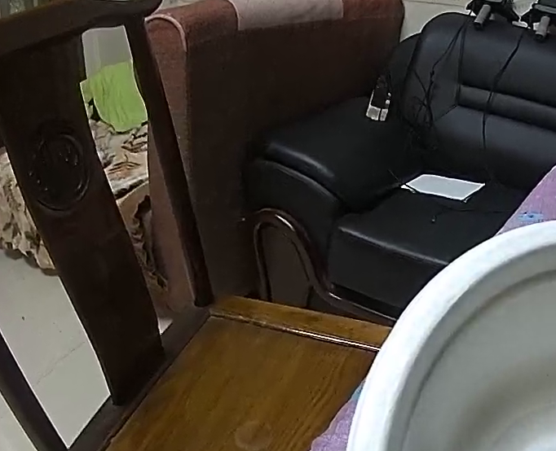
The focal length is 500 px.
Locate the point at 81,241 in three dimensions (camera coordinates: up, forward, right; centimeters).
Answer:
(-0.7, 58.3, -24.1)

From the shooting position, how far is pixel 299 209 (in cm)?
128.7

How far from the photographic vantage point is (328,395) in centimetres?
62.9

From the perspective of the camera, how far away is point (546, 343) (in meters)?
0.113

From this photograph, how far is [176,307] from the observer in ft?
4.887

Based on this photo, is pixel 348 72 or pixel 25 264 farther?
pixel 25 264

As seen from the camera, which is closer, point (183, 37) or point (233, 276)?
point (183, 37)

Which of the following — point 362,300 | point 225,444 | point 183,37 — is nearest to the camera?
point 225,444

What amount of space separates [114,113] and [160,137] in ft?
5.521

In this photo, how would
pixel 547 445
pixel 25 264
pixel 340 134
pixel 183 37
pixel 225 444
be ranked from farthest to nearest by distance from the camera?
1. pixel 25 264
2. pixel 340 134
3. pixel 183 37
4. pixel 225 444
5. pixel 547 445

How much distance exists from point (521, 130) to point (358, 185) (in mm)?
524

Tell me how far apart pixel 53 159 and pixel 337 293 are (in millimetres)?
895

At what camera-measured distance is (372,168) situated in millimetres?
1306

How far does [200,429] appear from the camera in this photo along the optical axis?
0.603 meters

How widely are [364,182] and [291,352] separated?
65.7 centimetres

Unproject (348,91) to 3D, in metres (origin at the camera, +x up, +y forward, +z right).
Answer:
(0.435, 1.567, 0.203)

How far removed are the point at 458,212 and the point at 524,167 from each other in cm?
28.0

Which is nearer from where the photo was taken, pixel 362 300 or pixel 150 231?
pixel 362 300

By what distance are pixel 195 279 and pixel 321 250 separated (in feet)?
1.766

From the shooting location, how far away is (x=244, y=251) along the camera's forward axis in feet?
4.718

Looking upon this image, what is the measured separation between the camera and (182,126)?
116.6cm

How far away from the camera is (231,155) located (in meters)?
1.300

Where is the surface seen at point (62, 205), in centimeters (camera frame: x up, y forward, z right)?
(3.7, 56.3, -25.9)
